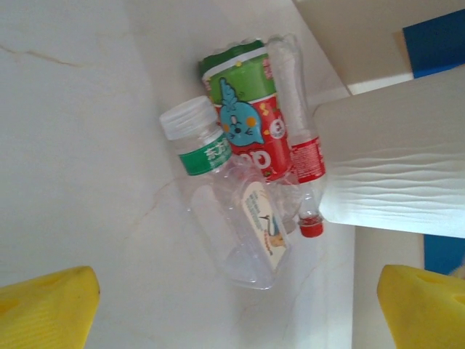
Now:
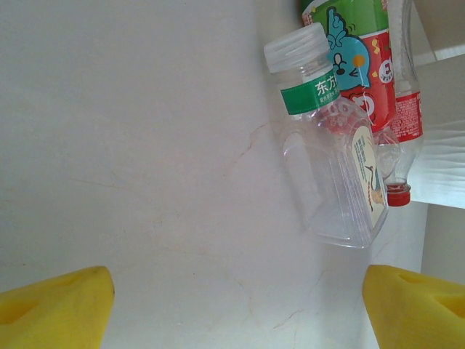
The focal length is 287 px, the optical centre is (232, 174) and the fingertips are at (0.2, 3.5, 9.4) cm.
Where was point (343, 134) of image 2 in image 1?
[235, 192]
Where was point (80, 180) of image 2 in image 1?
out of view
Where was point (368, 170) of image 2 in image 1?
[263, 220]
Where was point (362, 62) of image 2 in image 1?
[254, 122]
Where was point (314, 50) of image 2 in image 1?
[203, 121]
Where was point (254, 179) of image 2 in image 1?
[161, 236]
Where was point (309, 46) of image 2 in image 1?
[198, 118]
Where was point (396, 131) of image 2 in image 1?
[301, 173]
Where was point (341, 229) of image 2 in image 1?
[247, 273]
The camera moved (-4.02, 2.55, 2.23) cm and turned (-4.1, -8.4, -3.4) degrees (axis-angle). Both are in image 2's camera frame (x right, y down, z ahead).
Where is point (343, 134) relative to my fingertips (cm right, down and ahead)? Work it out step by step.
Same point in image 1: (235, 192)
Lens distortion: small
Without the rotation = (235, 192) rotated by (4.1, 8.4, 3.4) degrees = (277, 173)
Shift in x = 277 − 343 = -66 px
Pixels from centre = 277 − 232 = 45 px
Depth = (focal length × move right − pixels from centre × move ahead) / shift = (287 × (-4.02) − 45 × 2.23) / (-66) = (-1153.74 − 100.35) / (-66) = -1254.09 / (-66) = 19.0 cm
Right of the camera = (x − centre x) × depth / focal length = (343 − 232) × 19.0 / 287 = 7.3 cm
Down from the camera = (y − centre y) × depth / focal length = (134 − 174) × 19.0 / 287 = -2.6 cm
From the fingertips = (right, down, depth) − fingertips = (7.3, -2.6, 19.0) − (0.2, 3.5, 9.4) = (7.1, -6.1, 9.6) cm
Is that point where the fingertips would close? no
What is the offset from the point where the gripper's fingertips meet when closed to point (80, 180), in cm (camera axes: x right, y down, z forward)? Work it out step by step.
Same point in image 1: out of view, so can't triangulate
Depth ≈ 12.7 cm
Right of the camera = (x − centre x) × depth / focal length = (80 − 232) × 12.7 / 287 = -6.7 cm
Down from the camera = (y − centre y) × depth / focal length = (180 − 174) × 12.7 / 287 = 0.3 cm
From the fingertips = (right, down, depth) − fingertips = (-6.7, 0.3, 12.7) − (0.2, 3.5, 9.4) = (-6.9, -3.2, 3.3) cm
Is that point where the fingertips would close? no
